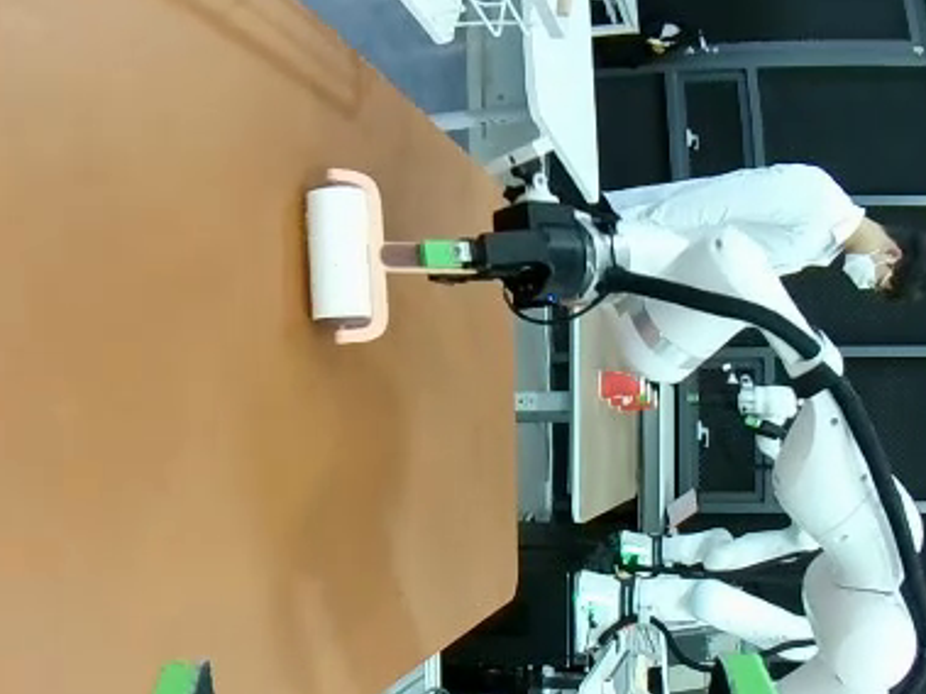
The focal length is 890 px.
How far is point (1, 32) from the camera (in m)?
0.36
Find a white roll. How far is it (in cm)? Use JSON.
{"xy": [338, 206], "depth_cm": 64.5}
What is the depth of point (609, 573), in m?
2.24
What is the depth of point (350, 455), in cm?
74.6
